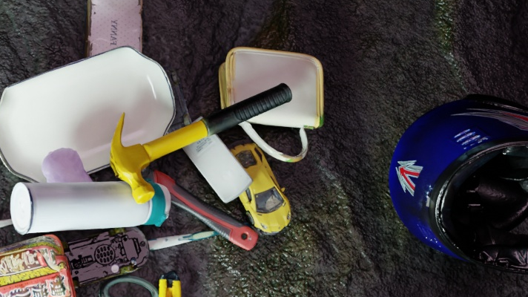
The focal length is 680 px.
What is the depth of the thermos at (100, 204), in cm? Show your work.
Edge pixels: (10, 207), (171, 204)
Actual size parallel to the image plane ≈ 22.2 cm
Size in pixels = √((171 − 10)² + (207 − 204)²) = 161 px
Depth = focal length × actual size / size in pixels = 680 × 22.2 / 161 = 93.8 cm
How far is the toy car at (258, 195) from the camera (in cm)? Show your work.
Edge pixels: (235, 145), (280, 231)
Actual size parallel to the image plane ≈ 14.9 cm
Size in pixels = √((280 − 235)² + (231 − 145)²) = 97 px
Depth = focal length × actual size / size in pixels = 680 × 14.9 / 97 = 104.5 cm
